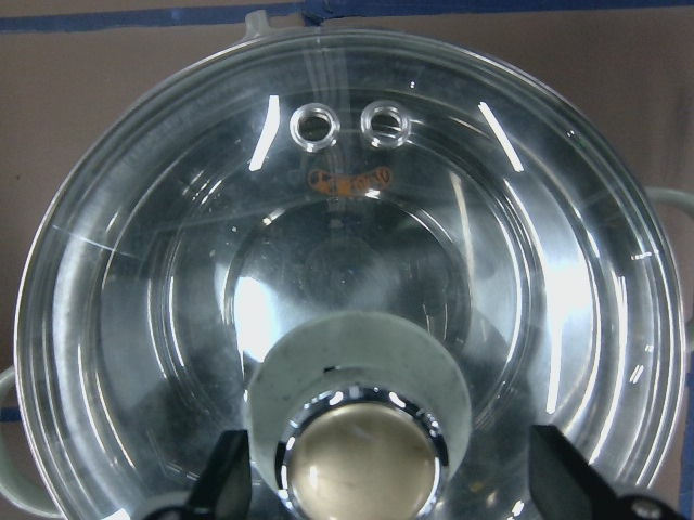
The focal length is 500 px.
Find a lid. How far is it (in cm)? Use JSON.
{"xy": [159, 281], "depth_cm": 23.4}
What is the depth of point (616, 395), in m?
0.202
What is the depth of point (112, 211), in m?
0.185
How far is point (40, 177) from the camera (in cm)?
30.3
